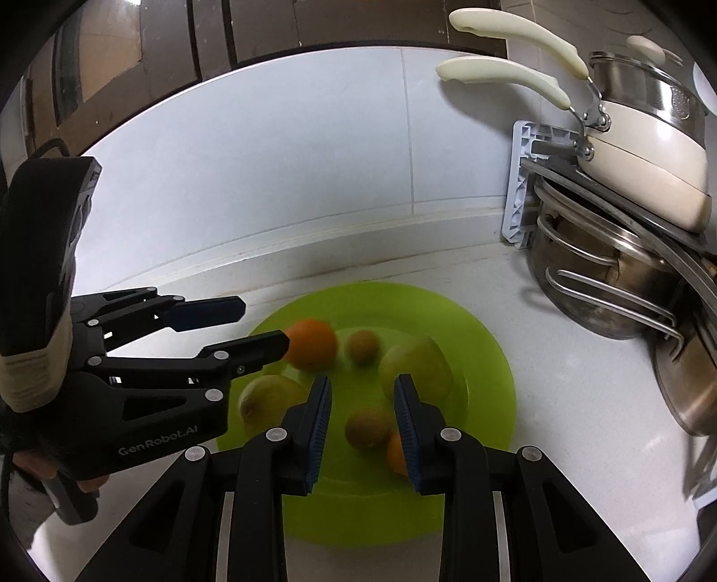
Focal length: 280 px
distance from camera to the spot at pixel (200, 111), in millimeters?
about 179 millimeters
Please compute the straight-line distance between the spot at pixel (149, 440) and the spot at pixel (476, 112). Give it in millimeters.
about 363 millimeters
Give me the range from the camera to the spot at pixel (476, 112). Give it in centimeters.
about 22.8 centimeters
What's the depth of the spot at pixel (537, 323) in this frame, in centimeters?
about 22.7 centimeters
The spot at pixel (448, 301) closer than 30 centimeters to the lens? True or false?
true
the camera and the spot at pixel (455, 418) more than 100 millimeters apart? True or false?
true
